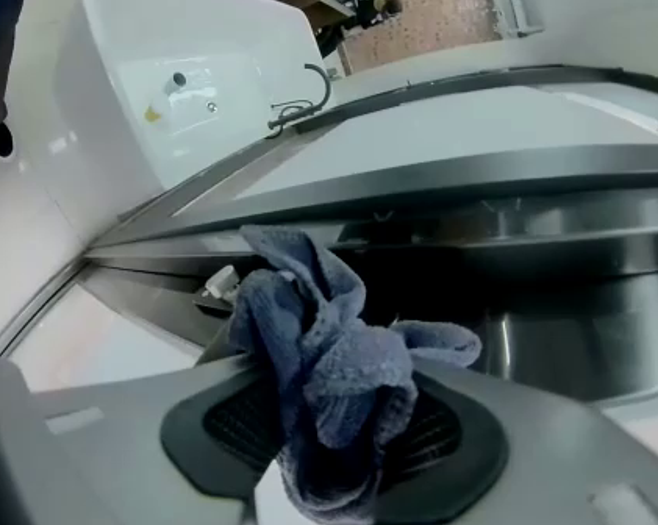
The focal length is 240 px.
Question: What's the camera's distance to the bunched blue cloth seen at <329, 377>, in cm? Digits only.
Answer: 7.9

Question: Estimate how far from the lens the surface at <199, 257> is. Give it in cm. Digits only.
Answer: 22.5

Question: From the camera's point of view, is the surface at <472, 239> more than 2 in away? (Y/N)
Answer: Y

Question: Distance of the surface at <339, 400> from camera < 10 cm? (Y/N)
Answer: Y

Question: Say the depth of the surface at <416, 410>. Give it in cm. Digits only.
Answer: 7.8

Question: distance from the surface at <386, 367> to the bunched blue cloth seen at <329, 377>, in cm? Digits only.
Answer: 2.0

